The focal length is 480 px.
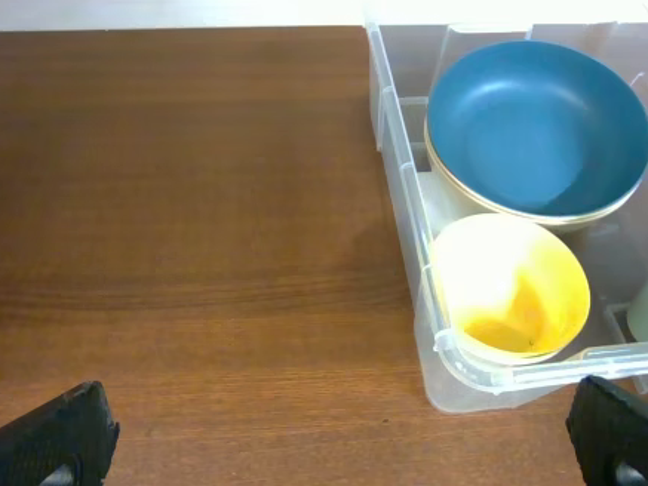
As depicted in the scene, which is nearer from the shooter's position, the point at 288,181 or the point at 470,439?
the point at 470,439

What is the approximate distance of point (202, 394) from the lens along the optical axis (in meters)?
0.38

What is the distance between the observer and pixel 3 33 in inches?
25.01

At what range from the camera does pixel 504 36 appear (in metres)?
0.49

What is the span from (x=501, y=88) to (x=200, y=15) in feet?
1.31

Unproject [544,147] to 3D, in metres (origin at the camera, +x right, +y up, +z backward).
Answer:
(0.224, 0.097, -0.475)

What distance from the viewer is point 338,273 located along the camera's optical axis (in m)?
0.44

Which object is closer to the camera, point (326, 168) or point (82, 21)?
point (326, 168)

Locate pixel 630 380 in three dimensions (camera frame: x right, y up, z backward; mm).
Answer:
(251, -112, -381)

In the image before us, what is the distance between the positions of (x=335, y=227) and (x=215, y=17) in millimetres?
365

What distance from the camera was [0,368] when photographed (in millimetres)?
390

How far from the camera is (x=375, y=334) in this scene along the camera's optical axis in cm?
40.4

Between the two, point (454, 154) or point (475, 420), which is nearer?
point (475, 420)

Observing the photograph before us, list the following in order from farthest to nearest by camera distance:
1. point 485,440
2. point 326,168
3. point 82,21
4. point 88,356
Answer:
point 82,21 → point 326,168 → point 88,356 → point 485,440

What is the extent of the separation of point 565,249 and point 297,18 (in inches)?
18.50

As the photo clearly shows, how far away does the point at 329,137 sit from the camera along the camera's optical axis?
0.53 meters

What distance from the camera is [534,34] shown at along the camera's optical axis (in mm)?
490

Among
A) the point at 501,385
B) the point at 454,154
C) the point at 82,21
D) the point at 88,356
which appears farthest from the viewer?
the point at 82,21

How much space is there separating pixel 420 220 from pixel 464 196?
0.13 meters

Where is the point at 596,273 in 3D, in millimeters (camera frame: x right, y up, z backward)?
(253, -28, -433)

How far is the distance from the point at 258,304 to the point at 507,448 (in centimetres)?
22.7

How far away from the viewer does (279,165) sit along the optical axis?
0.51 meters

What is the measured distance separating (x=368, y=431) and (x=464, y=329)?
0.370 ft
